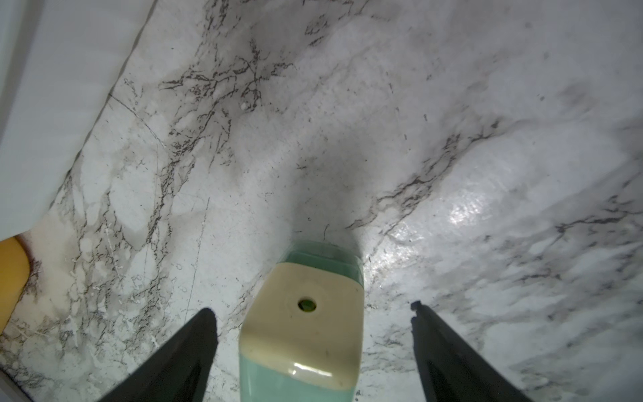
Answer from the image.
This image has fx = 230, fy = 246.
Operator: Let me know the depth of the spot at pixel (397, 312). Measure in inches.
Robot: Seen from the camera, the spot at pixel (397, 312) lies at a depth of 6.4 inches.
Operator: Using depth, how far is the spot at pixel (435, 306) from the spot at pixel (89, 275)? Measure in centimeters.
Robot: Taking depth into account, the spot at pixel (435, 306) and the spot at pixel (89, 275) are 33.0 centimeters apart.
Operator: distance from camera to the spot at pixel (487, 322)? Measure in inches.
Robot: From the viewpoint of this photo, the spot at pixel (487, 322) is 5.9 inches away.
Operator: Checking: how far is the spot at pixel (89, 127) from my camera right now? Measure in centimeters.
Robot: The distance between the lens and the spot at pixel (89, 127) is 17.1 centimeters.
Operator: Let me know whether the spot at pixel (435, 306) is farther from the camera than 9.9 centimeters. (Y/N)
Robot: Y
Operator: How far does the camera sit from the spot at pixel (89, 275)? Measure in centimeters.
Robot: The estimated depth of the spot at pixel (89, 275) from the camera is 23.6 centimeters.
